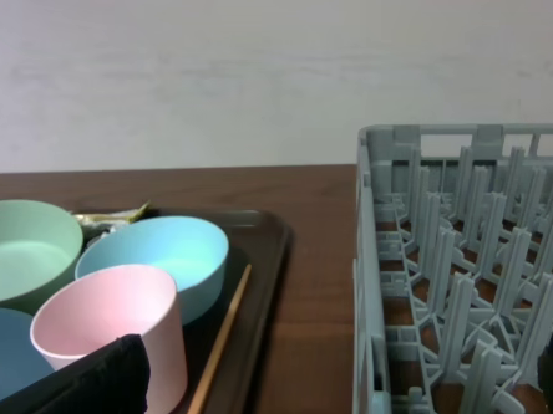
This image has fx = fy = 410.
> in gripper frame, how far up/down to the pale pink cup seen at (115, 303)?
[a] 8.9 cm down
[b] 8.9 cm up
a
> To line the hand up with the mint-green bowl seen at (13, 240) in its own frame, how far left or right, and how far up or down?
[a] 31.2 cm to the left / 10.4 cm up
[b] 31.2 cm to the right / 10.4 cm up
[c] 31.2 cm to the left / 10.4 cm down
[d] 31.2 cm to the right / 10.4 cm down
c
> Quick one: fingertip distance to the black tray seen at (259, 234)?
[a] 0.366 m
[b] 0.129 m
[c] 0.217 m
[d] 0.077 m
a
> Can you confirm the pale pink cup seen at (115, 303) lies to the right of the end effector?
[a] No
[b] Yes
a
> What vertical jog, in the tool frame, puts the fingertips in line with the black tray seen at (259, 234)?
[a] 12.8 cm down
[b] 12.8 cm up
a
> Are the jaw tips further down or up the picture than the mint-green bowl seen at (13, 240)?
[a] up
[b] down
b
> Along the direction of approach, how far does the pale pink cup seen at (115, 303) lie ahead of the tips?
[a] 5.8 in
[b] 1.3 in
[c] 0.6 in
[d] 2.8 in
a
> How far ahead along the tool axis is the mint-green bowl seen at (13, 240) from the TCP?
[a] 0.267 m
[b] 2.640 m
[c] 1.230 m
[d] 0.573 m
a
